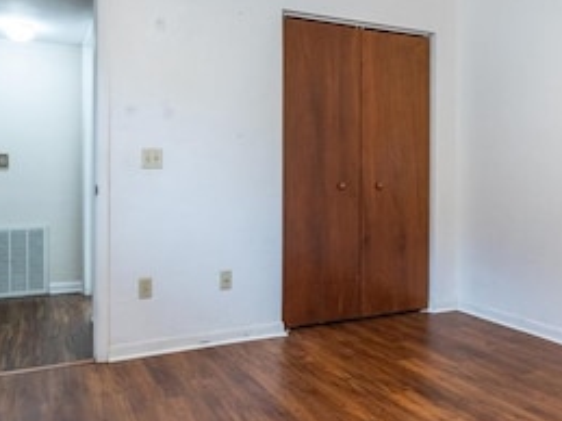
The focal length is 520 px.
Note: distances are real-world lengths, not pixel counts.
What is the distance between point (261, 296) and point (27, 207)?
8.21 feet

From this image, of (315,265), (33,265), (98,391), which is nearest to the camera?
(98,391)

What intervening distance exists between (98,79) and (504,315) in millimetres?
2949

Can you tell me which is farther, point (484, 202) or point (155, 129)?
point (484, 202)

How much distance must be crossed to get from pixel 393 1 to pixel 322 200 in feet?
4.93

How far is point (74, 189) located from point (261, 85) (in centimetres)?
239

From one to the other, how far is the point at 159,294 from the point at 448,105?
2.43 m

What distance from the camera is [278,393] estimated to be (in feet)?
8.00

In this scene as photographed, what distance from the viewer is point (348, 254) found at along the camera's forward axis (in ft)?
11.7

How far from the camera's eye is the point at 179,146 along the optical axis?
3.00 meters

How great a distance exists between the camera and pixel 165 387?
8.30 feet

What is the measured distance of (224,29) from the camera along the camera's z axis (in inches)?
120

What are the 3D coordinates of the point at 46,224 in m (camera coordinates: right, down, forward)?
(-2.01, 0.10, 4.61)

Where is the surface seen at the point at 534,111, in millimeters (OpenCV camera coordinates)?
(1619, -639, 3189)

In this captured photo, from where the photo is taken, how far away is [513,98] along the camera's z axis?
3.34m

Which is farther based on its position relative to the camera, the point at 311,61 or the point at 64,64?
the point at 64,64

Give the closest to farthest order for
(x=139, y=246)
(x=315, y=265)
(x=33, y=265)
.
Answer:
(x=139, y=246), (x=315, y=265), (x=33, y=265)

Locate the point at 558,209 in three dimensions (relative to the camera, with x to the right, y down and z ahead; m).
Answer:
(1.68, -0.02, 3.07)

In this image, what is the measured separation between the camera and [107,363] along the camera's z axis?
285 cm

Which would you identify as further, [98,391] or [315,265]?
[315,265]

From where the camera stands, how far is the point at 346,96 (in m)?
3.49

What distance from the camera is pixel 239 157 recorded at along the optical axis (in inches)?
124

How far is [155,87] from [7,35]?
228cm
